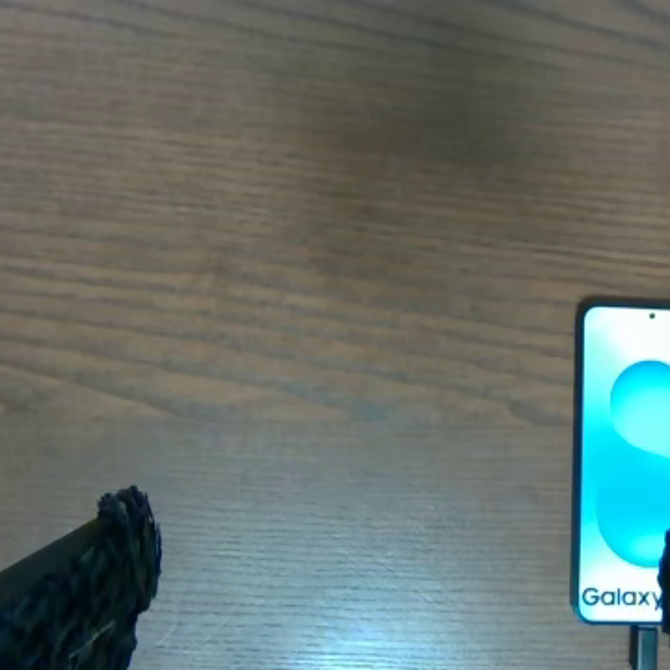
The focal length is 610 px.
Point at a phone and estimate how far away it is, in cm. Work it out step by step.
Position in the image: (648, 341)
Edges: (644, 622), (651, 300)
Apparent size = sqrt((651 - 644)^2 + (622 - 300)^2) = 322 px
True size: about 15.9 cm
Depth = focal length * true size / apparent size = 610 * 15.9 / 322 = 30.1 cm
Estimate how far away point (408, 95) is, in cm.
31.3
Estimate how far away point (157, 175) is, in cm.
29.6
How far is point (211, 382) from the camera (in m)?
0.291
